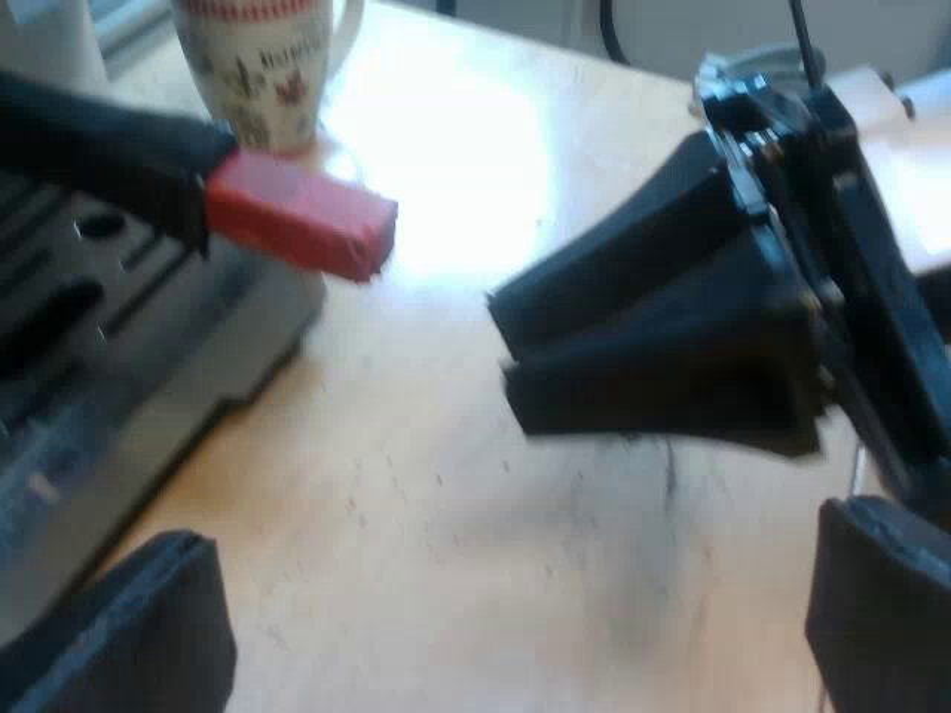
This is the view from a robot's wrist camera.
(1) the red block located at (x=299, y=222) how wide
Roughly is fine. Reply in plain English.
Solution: My estimate is 24 millimetres.
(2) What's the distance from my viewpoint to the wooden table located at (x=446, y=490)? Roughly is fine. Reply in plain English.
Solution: Depth: 361 millimetres.
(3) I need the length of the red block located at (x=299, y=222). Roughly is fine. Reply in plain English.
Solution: 49 millimetres.
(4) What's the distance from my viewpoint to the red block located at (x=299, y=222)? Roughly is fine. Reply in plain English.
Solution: The camera is 227 millimetres from the red block located at (x=299, y=222).
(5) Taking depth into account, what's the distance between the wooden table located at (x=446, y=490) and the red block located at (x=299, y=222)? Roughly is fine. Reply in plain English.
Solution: approx 161 millimetres
